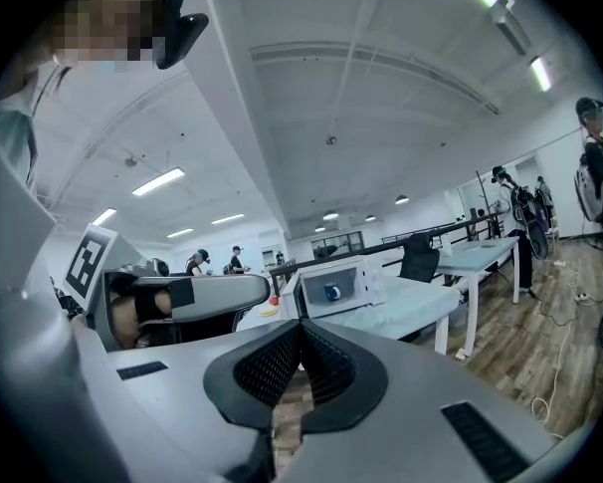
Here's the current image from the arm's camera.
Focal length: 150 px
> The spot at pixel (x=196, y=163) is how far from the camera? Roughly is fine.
The depth is 9 feet.
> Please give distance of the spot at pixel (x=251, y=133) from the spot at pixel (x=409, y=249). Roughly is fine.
It's about 5 feet.
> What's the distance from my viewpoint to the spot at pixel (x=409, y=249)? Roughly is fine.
Estimated at 4 feet.
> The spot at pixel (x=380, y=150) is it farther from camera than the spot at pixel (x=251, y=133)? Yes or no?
yes
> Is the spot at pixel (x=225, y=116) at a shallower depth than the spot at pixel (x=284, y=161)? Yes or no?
yes
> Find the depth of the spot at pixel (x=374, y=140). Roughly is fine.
It's roughly 10 feet from the lens.
